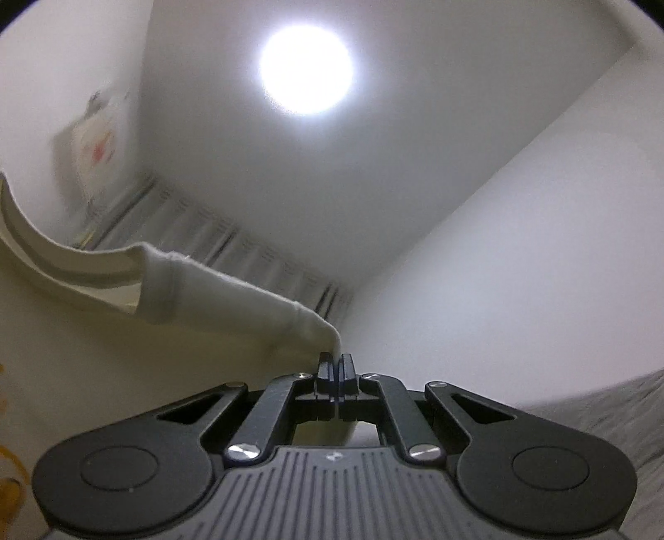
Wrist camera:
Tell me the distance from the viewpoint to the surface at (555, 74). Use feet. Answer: Looks like 3.2 ft.
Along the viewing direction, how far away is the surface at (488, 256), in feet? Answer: Its depth is about 4.7 ft.
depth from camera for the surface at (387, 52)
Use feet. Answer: About 4.2 ft.
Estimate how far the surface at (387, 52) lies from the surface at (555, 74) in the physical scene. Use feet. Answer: That's roughly 3.0 ft.
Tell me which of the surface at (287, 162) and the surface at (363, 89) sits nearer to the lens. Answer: I'd say the surface at (363, 89).
